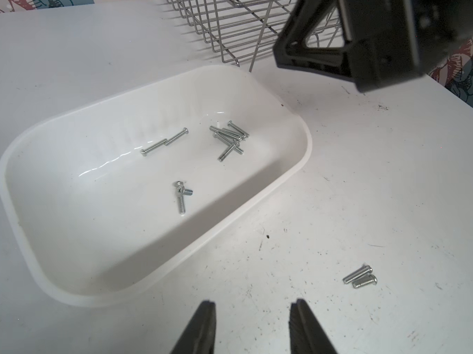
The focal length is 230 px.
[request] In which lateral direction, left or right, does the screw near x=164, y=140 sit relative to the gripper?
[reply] I'm going with left.
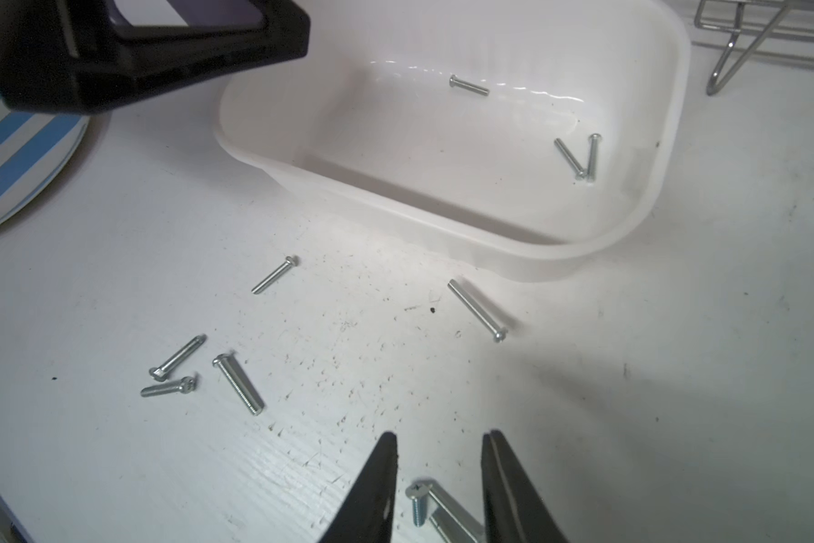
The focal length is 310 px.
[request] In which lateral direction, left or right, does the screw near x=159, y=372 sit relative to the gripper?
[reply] I'm going with left.
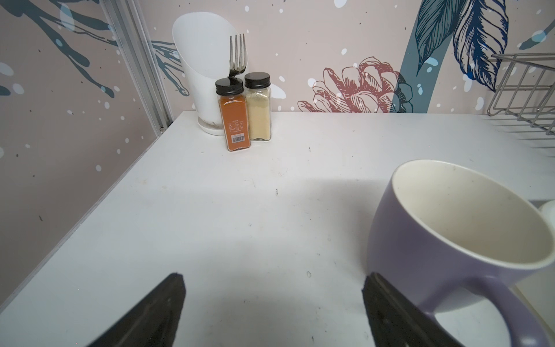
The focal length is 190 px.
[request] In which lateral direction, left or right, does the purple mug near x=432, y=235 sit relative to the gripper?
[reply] I'm going with right.
